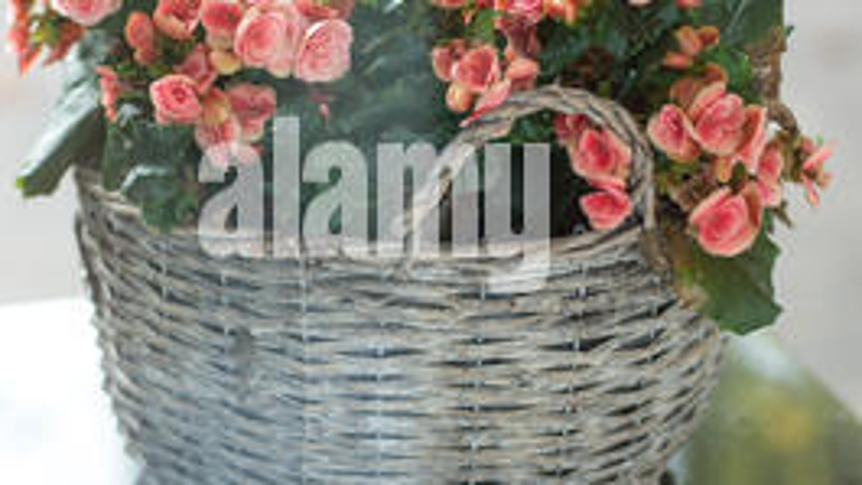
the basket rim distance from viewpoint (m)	1.38
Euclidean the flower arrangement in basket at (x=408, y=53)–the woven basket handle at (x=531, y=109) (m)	0.08
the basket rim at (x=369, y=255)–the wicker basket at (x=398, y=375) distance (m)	0.07
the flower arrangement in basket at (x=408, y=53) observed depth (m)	1.42
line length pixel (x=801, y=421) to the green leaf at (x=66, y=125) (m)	0.47
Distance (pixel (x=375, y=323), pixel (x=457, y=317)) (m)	0.04
